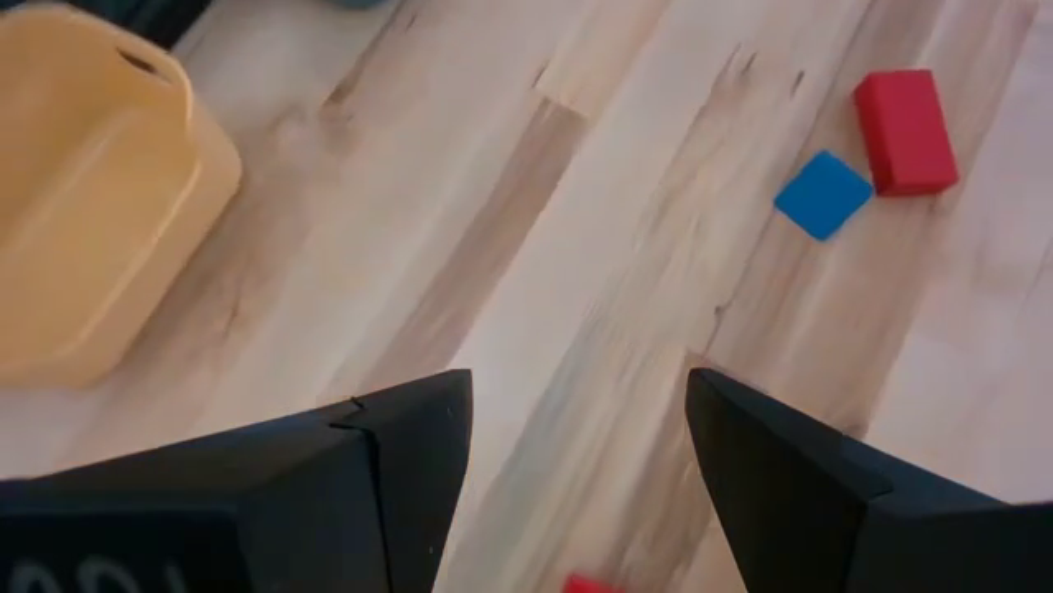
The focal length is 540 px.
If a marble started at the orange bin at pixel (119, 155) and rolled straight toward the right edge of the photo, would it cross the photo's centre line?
Yes
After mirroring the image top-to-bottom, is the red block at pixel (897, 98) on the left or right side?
Right
